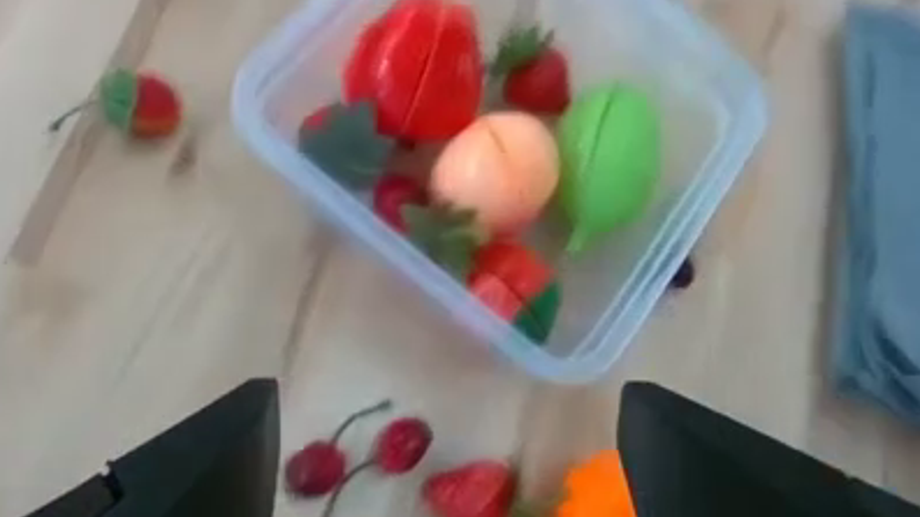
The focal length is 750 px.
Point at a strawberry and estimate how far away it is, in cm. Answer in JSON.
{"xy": [529, 63], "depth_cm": 34.2}
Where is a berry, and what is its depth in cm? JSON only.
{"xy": [318, 462], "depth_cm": 28.3}
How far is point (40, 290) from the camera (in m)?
0.295
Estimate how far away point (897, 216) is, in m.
0.379
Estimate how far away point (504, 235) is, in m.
0.307
